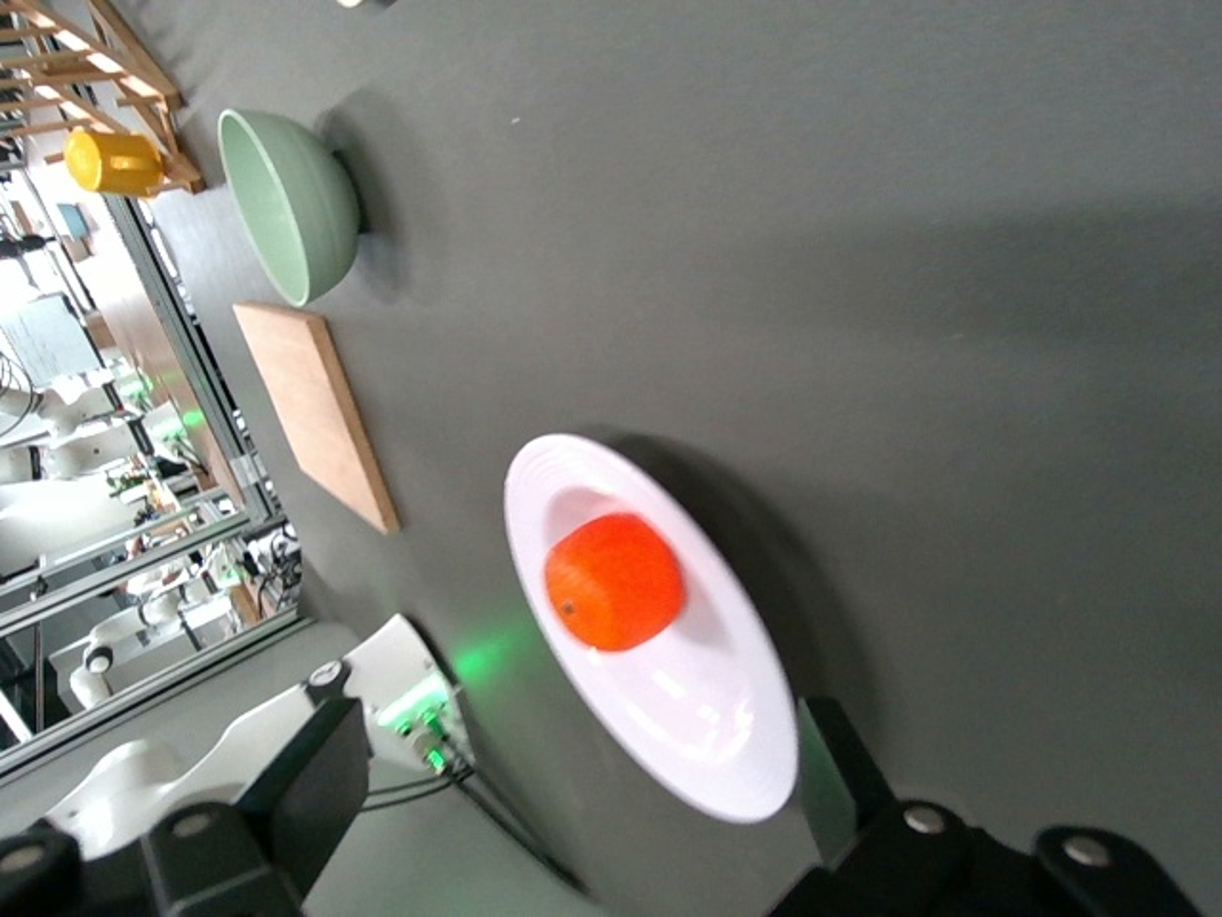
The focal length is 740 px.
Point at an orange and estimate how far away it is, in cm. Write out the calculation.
Position in the image: (613, 574)
Opposite edges: (579, 529), (651, 638)
Size in the image = √((651 − 579)² + (638 − 529)²) = 131 px
Physical size ≈ 6.4 cm
Depth = focal length × physical size ÷ size in the image = 740 × 6.4 ÷ 131 = 36.2 cm
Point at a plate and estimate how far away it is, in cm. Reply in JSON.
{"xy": [694, 702], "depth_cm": 40.1}
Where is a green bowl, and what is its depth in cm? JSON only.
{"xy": [294, 191], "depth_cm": 45.8}
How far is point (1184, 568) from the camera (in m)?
0.189
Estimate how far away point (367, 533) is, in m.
0.908
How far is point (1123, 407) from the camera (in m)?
0.185
